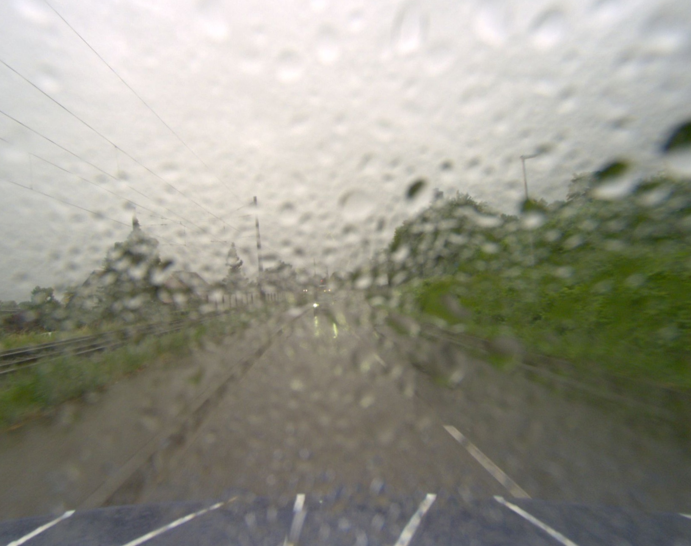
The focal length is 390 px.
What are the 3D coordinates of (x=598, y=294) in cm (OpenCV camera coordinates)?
(573, 54, 965)

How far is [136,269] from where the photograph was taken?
94.3 ft

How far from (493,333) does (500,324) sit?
949 mm

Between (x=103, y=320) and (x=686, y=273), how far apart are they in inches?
1732

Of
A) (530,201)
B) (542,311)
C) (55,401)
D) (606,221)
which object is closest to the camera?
(55,401)

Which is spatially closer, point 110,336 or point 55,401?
point 55,401

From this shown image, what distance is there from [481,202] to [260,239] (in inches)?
1274

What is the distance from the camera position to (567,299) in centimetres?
957

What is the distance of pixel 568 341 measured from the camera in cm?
878

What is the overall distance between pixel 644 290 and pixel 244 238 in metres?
23.7

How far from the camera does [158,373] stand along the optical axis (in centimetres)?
810

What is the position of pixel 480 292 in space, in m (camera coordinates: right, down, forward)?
(5.15, 0.82, 15.93)

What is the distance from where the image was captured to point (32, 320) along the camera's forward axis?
3634 cm

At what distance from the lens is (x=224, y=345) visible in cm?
1198

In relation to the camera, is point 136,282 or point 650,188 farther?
point 136,282

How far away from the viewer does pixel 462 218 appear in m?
48.5

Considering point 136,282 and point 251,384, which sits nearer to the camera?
point 251,384

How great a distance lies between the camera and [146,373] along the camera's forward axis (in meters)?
7.63

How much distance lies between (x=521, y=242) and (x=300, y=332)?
53.9 feet

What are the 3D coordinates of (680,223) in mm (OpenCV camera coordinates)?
(10579, -1517, 13930)

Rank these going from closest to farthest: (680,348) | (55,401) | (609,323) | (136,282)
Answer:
(55,401) → (680,348) → (609,323) → (136,282)

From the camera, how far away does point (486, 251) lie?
3794 centimetres

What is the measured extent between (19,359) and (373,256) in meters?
54.7
